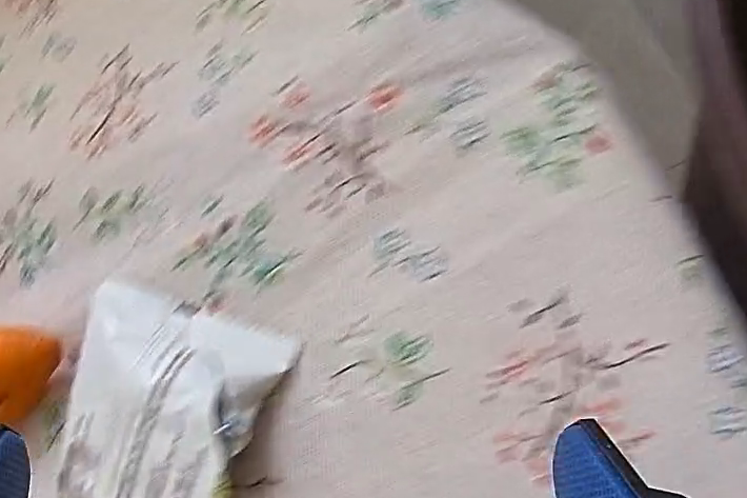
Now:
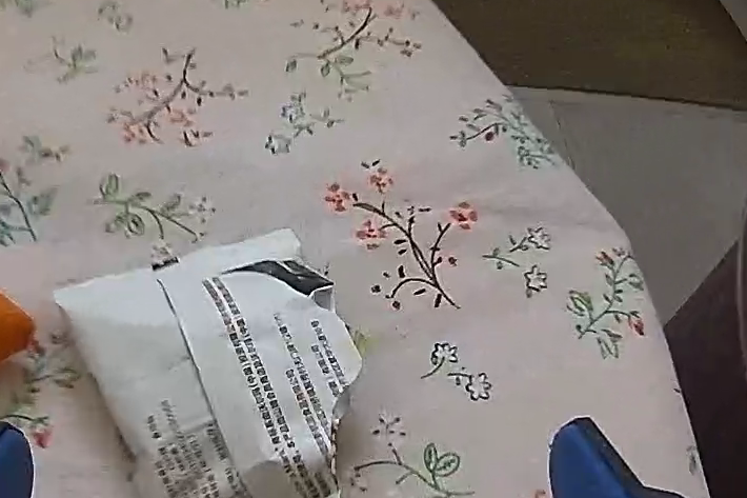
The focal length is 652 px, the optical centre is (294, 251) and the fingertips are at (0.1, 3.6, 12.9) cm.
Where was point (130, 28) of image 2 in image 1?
[72, 52]
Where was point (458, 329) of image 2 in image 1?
[398, 214]
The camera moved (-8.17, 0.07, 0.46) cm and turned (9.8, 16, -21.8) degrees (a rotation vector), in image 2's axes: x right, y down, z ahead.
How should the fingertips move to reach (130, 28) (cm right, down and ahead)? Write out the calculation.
In image 1: (72, 52)
Lens distortion: noticeable, but triangulation still works here
With the camera's turn undone = (72, 52) rotated by (-9.8, -16, 21.8) degrees = (-54, 42)
Parallax in x = -54 - 130 = -184 px
Pixels from centre = -54 - 294 = -348 px
Depth = (focal length * move right - pixels from centre * move ahead) / parallax = (652 * (-8.17) - (-348) * 0.46) / (-184) = (-5326.84 - (-160.08)) / (-184) = -5166.76 / (-184) = 28.1 cm
Right of the camera ~ -7.5 cm
Down from the camera ~ -10.2 cm
Offset = (right, down, depth) - fingertips = (-7.5, -10.2, 28.1) - (0.1, 3.6, 12.9) = (-7.6, -13.8, 15.2) cm
Would the fingertips close on that exact spot? no
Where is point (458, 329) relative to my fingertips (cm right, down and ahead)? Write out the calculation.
In image 1: (398, 214)
Lens distortion: small
With the camera's turn undone = (398, 214) rotated by (-9.8, -16, 21.8) degrees = (204, 331)
Parallax in x = 204 - 458 = -254 px
Pixels from centre = 204 - 294 = -90 px
Depth = (focal length * move right - pixels from centre * move ahead) / parallax = (652 * (-8.17) - (-90) * 0.46) / (-254) = (-5326.84 - (-41.4)) / (-254) = -5285.44 / (-254) = 20.8 cm
Right of the camera ~ 5.4 cm
Down from the camera ~ 2.5 cm
Offset = (right, down, depth) - fingertips = (5.4, 2.5, 20.8) - (0.1, 3.6, 12.9) = (5.3, -1.1, 7.9) cm
Would the fingertips close on that exact spot? no
